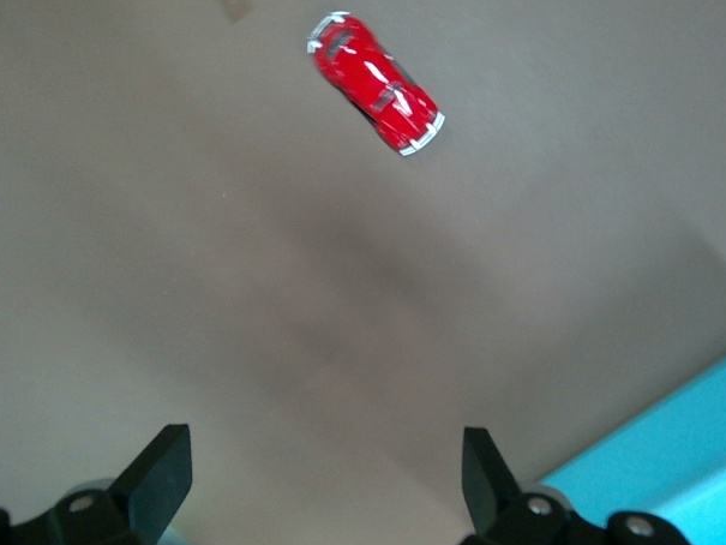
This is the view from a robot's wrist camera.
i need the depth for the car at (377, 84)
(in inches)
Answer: 13.3 in
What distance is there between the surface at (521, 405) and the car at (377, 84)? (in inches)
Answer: 11.9 in
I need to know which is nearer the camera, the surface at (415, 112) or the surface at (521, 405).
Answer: the surface at (415, 112)
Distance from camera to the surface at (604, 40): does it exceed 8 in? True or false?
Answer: true
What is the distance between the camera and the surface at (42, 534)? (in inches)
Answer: 4.0 in
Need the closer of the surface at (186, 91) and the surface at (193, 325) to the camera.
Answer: the surface at (186, 91)
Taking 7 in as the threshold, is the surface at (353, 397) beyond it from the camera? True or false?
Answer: true
